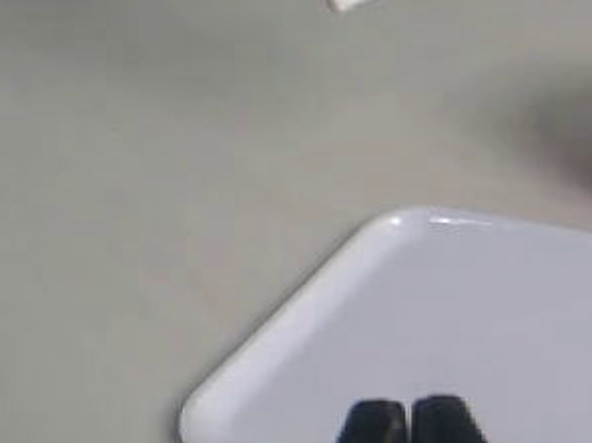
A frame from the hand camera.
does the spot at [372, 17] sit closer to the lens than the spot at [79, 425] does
No.
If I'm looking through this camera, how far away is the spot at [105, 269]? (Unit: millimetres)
About 551 mm.
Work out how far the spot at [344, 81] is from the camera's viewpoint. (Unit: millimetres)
About 715 mm.
